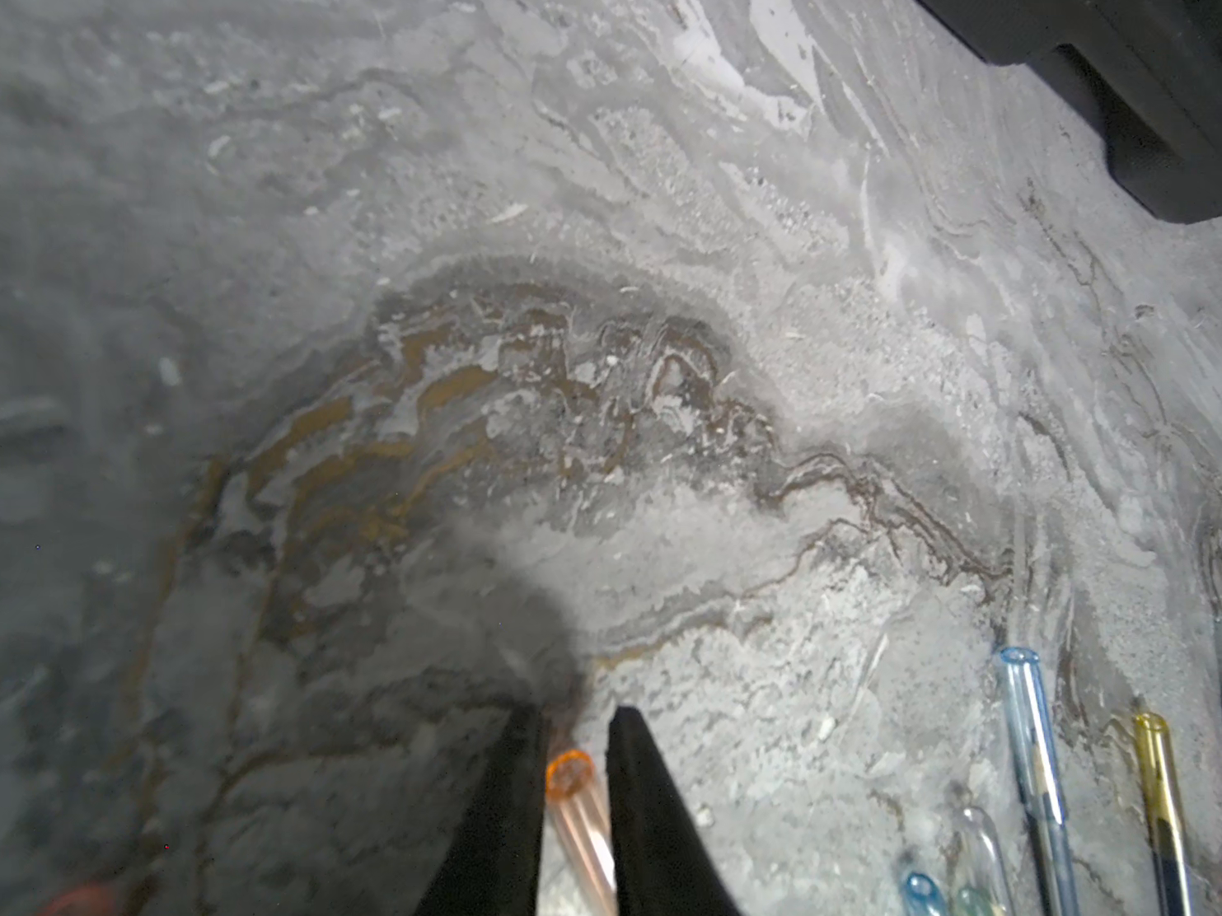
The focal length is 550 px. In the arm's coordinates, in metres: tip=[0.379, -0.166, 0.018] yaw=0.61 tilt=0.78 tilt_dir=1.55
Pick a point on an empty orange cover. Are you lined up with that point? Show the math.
Empty orange cover: pixel (568, 777)
Spot straight below the gripper: (564, 734)
Error right in the picture ~ 0.001 m
Error up in the picture ~ -0.007 m
Picture right, in the arm's axes = (cos(yaw), sin(yaw)) = (cos(0.61), sin(0.61)) = (0.820, 0.573)
Picture up, in the arm's axes = (-sin(yaw), cos(yaw)) = (-0.573, 0.820)
Move = error right * picture right + error up * picture up = 0.001 * (0.820, 0.573) + (-0.007) * (-0.573, 0.820) = (0.005, -0.005) m
Target = tip + move = (0.379, -0.166) + (0.005, -0.005) = (0.384, -0.171) m
Distance to move = sqrt(0.005**2 + (-0.005)**2) = 0.007 m
Lined up (within 0.02 m)? 0.007 < 0.02, so yes
